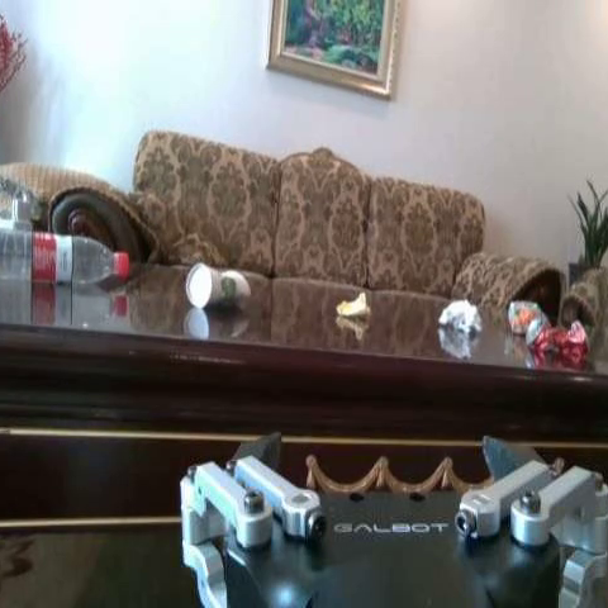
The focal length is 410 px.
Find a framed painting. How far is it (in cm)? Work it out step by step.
Pixel: (333, 43)
Edges: (268, 39), (397, 50)
Apparent span = sqrt((397 - 268)^2 + (50 - 39)^2) = 129 px
True span ≈ 81.3 cm
Distance from the camera = focal length * true span / apparent span = 410 * 81.3 / 129 = 258.4 cm
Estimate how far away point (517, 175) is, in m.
2.953
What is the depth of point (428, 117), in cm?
277.0
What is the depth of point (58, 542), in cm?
97.5
